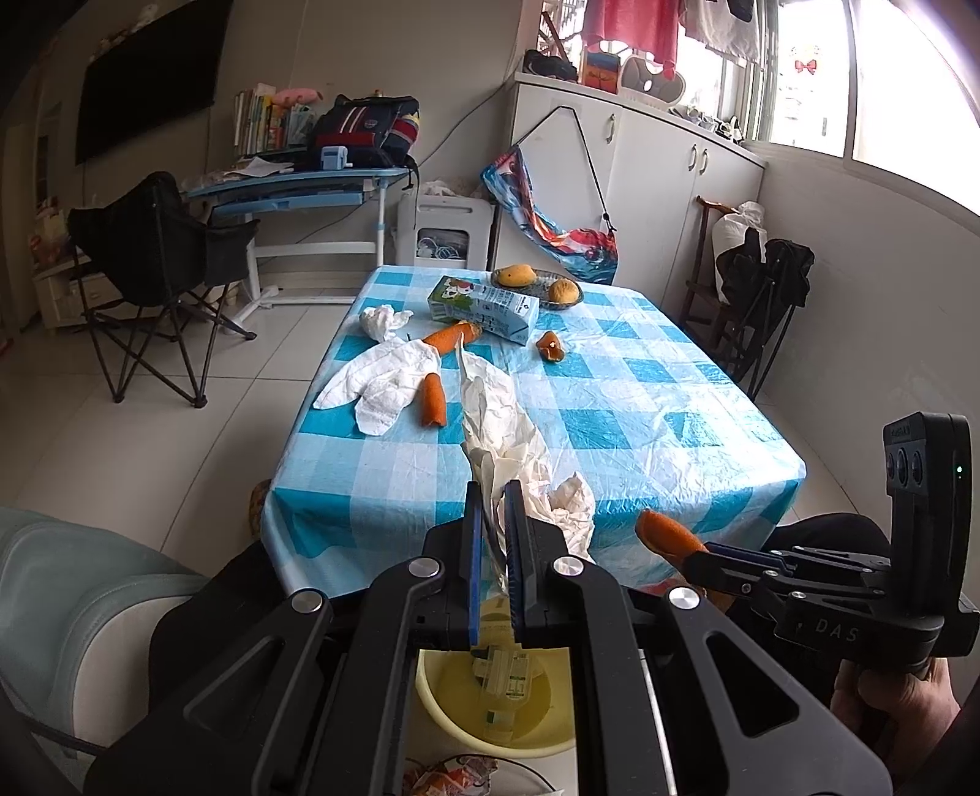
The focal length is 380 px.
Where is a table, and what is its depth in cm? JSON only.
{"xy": [674, 392], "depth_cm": 38.4}
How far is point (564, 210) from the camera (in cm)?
128.4
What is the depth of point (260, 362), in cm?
107.5
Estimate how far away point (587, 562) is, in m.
0.078
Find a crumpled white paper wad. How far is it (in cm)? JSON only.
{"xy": [508, 446], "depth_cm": 13.3}
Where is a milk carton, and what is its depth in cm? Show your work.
Position in the image: (483, 305)
Edge pixels: (430, 294), (535, 323)
Size in pixels = √((535 − 430)² + (323 − 294)²) = 109 px
Actual size ≈ 12.5 cm
Depth = focal length × actual size / size in pixels = 380 × 12.5 / 109 = 43.6 cm
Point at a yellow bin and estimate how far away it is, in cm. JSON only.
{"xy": [471, 710], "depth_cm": 40.3}
